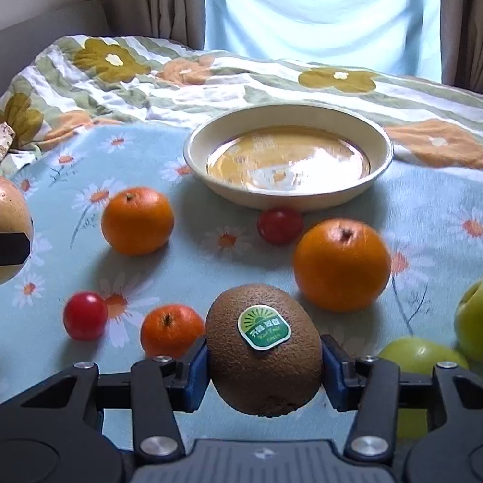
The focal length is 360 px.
So how far away from us is the cherry tomato near (85, 311) in this picture, in cm?

20.8 centimetres

So how far away from us is the kiwi in this picture, in cm?

11.5 centimetres

What gripper opening do I need for the kiwi, in cm?

4.0 centimetres

Give me the direct distance from the cherry tomato near (85, 311) to the kiwi near (264, 383). (Unit: cm)

14.6 centimetres

